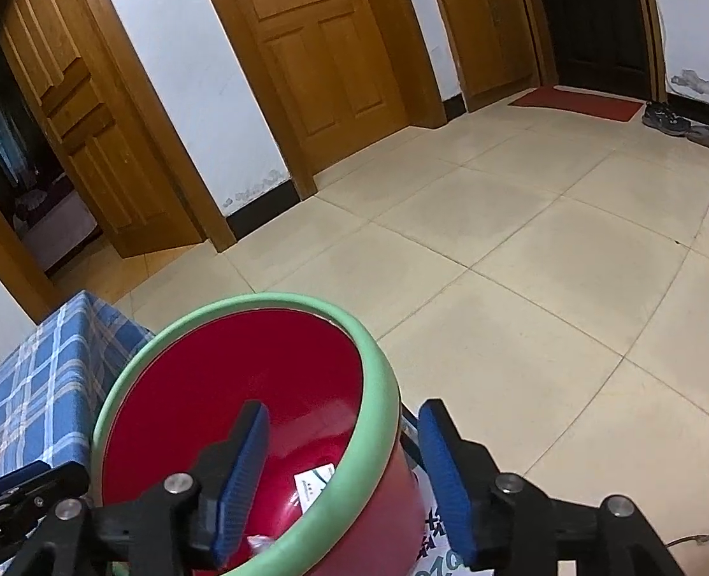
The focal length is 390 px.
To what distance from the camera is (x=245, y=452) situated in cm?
9.1

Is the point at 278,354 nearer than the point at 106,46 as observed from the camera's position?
Yes

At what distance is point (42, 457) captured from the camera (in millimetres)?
214

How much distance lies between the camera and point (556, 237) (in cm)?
106.2

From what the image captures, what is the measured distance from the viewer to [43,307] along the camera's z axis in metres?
1.289

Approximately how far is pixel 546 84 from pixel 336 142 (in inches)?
62.59

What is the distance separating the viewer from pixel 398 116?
2134 mm

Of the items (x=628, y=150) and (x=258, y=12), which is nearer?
(x=628, y=150)

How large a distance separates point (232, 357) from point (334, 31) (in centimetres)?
195.9

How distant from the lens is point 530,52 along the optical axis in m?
2.144

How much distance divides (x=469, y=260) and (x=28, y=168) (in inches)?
164.86

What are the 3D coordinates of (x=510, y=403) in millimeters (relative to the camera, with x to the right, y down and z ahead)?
(320, 230, 730)

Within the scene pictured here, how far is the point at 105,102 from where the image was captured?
1.380 metres

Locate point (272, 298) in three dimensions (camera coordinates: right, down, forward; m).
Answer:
(-0.065, 0.008, 0.306)

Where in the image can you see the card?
[313, 489]

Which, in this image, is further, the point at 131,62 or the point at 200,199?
the point at 200,199

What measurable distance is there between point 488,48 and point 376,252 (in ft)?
5.613

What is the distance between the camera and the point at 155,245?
1.989 metres
